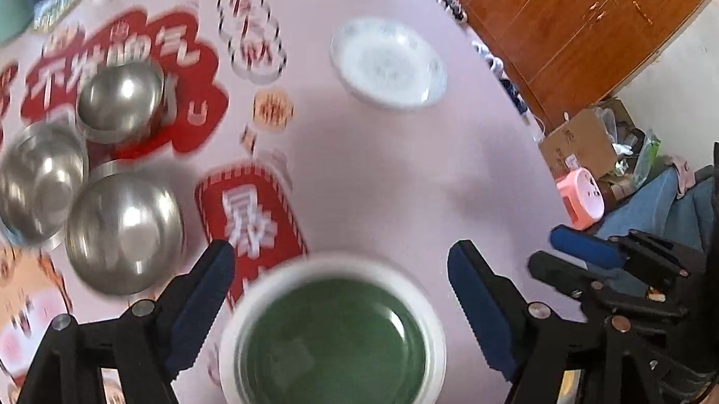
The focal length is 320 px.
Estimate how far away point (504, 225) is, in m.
0.393
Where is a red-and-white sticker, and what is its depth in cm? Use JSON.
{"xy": [241, 201], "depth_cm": 32.7}
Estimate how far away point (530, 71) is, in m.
1.600
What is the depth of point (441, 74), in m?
0.452
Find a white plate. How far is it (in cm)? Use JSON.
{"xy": [384, 61], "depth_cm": 46.1}
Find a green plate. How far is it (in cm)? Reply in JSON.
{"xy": [333, 364], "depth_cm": 26.4}
